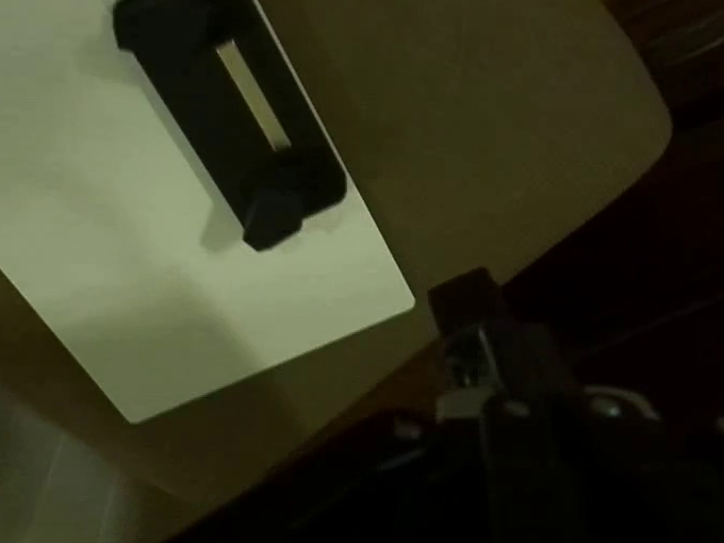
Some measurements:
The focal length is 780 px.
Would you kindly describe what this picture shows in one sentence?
A dim view shows a pale flat board with a black slotted piece on it, lying on a brownish surface with rounded corners, with a dark gripper at the lower right.
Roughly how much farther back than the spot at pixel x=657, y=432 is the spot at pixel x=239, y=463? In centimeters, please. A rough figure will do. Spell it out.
forty-one centimetres
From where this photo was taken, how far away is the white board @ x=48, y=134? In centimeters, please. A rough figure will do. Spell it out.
forty centimetres
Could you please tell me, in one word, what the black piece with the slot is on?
Board
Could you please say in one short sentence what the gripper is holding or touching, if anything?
The gripper does not appear to be holding anything.
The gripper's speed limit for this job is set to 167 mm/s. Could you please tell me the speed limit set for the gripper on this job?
167 mm/s
